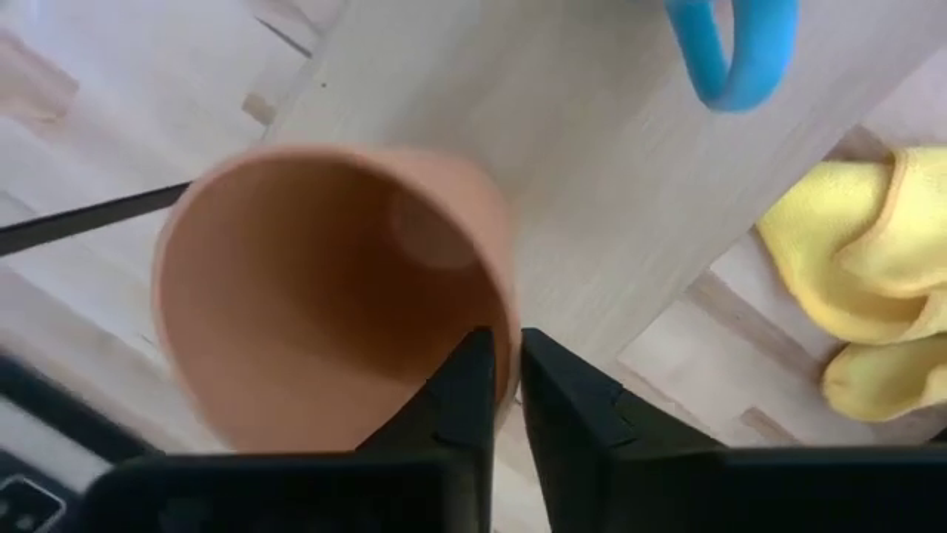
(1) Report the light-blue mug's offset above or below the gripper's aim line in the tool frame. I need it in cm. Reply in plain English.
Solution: It's 5.6 cm up.
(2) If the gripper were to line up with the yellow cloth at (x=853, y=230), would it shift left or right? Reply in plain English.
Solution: That's right.
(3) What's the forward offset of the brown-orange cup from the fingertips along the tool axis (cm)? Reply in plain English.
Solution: About 6.4 cm.
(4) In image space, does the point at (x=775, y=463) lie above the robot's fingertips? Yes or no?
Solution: No.
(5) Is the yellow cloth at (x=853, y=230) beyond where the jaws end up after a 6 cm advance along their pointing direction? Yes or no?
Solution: yes
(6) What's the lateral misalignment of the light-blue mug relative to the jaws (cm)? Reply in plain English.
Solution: Estimate: 5.9 cm to the right.
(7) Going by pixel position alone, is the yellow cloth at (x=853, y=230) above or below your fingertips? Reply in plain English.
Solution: The yellow cloth at (x=853, y=230) appears above the fingertips in the camera image.
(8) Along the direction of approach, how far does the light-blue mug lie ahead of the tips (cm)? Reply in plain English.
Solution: That'd be 4.0 cm.
